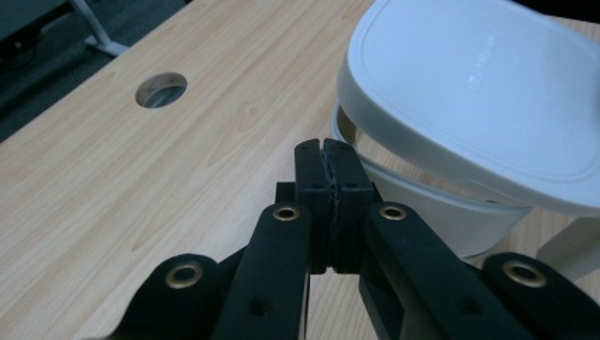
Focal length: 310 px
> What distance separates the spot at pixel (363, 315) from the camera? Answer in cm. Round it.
17
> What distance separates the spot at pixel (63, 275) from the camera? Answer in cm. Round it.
19
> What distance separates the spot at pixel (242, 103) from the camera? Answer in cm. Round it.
27
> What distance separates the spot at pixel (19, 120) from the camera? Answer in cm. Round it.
123
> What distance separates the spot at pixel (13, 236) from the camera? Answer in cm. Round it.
21
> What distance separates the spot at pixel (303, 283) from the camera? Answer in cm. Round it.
6
